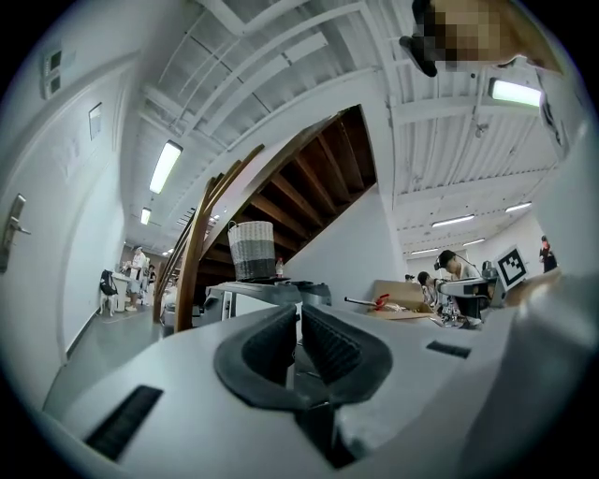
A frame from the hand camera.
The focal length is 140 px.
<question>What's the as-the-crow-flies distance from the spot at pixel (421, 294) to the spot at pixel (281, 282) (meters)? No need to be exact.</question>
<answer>1.53 m.</answer>
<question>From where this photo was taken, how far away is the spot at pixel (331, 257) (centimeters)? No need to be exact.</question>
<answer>198 cm.</answer>
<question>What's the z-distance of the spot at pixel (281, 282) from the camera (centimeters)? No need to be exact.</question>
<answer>95 cm.</answer>
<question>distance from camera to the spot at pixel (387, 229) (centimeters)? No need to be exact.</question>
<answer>174 cm.</answer>
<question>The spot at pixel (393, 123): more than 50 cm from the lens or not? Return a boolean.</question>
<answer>True</answer>
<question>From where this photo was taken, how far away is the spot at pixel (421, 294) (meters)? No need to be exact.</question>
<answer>1.19 m.</answer>
